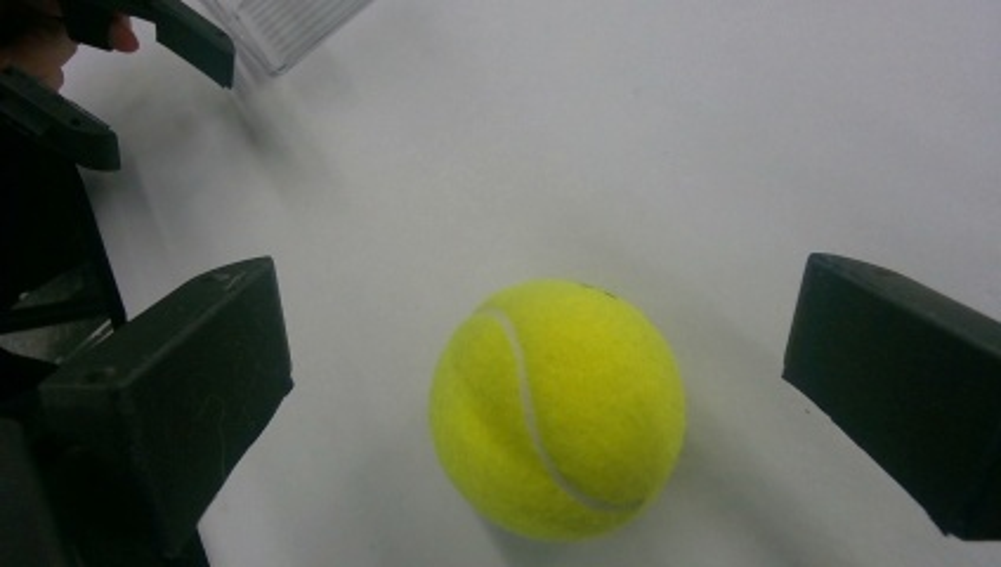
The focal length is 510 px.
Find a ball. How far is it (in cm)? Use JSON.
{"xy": [560, 409], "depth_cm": 10.8}
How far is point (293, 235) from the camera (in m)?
0.25
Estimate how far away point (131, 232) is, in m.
0.30
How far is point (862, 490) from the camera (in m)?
0.13
